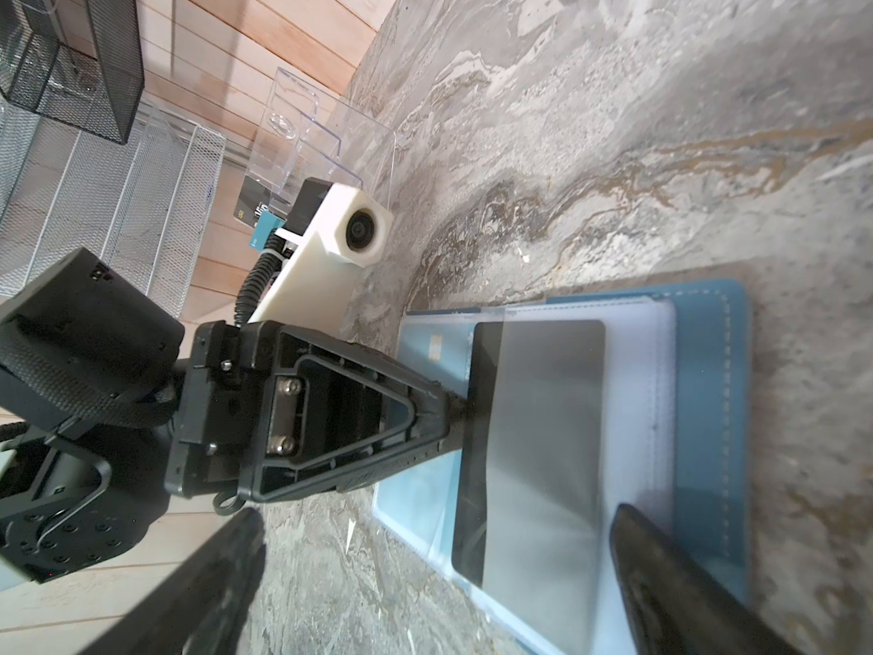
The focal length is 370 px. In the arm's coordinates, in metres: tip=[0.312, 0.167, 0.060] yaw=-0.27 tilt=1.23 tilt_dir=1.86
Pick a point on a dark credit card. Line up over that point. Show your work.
Dark credit card: pixel (540, 449)
Going straight down, the gripper lands at: (530, 521)
Error right in the picture ≈ 0.008 m
Error up in the picture ≈ 0.019 m
Picture right, in the arm's axes = (cos(yaw), sin(yaw)) = (cos(-0.27), sin(-0.27)) = (0.964, -0.267)
Picture up, in the arm's axes = (-sin(yaw), cos(yaw)) = (0.267, 0.964)
Move = error right × picture right + error up × picture up = 0.008 × (0.964, -0.267) + 0.019 × (0.267, 0.964) = (0.013, 0.016) m
Target = tip + move = (0.312, 0.167) + (0.013, 0.016) = (0.325, 0.183) m
Length of the move = √(0.013² + 0.016²) = 0.021 m
Lined up before moving (within 0.02 m)? 0.021 ≥ 0.02, so no
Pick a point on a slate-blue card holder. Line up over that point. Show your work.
Slate-blue card holder: pixel (708, 427)
Going straight down, the gripper lands at: (530, 521)
Error right in the picture ≈ 0.053 m
Error up in the picture ≈ 0.019 m
Picture right, in the arm's axes = (cos(yaw), sin(yaw)) = (cos(-0.27), sin(-0.27)) = (0.964, -0.267)
Picture up, in the arm's axes = (-sin(yaw), cos(yaw)) = (0.267, 0.964)
Move = error right × picture right + error up × picture up = 0.053 × (0.964, -0.267) + 0.019 × (0.267, 0.964) = (0.056, 0.004) m
Target = tip + move = (0.312, 0.167) + (0.056, 0.004) = (0.368, 0.171) m
Length of the move = √(0.056² + 0.004²) = 0.056 m
Lined up before moving (within 0.02 m)? 0.056 ≥ 0.02, so no
